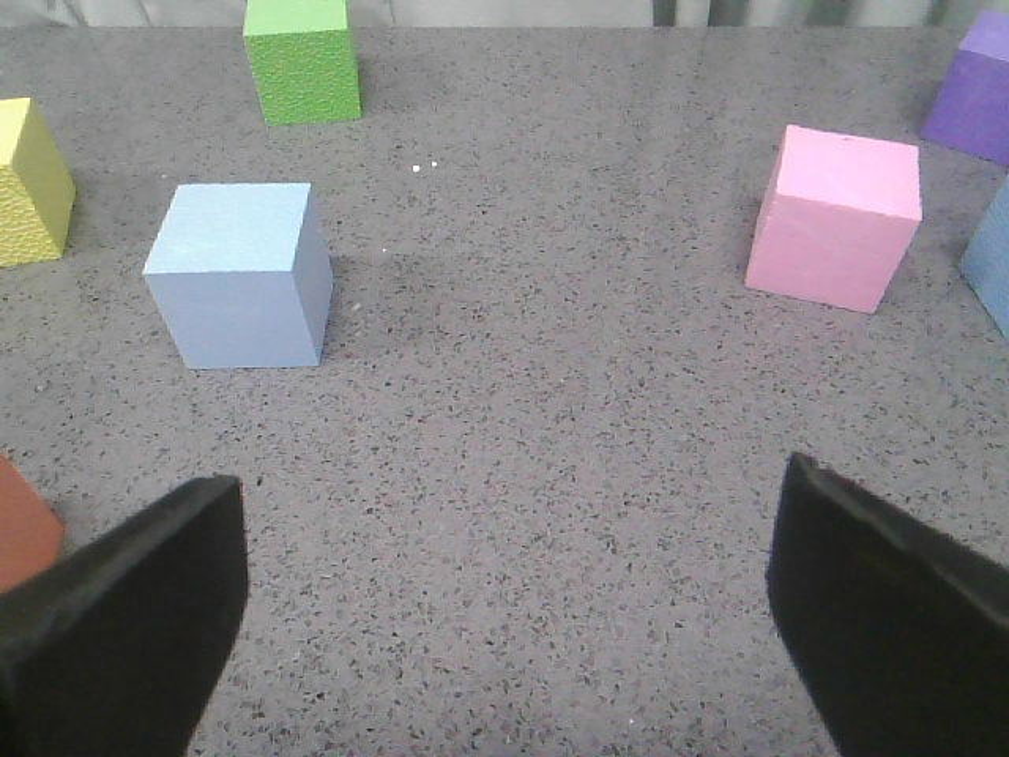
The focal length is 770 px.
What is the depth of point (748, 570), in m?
0.294
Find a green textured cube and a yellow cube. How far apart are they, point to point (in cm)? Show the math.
Green textured cube: at (300, 40), depth ~ 46.2 cm
Yellow cube: at (37, 185), depth ~ 39.8 cm
Gap in the image plane ~ 15.4 cm
Depth gap = 46.2 - 39.8 = 6.4 cm
Total distance = sqrt(gap in the image plane**2 + depth gap**2) = sqrt(15.4**2 + 6.4**2) = 16.7 cm
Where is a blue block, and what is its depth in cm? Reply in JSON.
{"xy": [237, 272], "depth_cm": 31.8}
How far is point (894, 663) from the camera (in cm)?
7.8
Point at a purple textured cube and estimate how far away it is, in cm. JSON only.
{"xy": [968, 119], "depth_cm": 46.5}
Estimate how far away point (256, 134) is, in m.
0.494
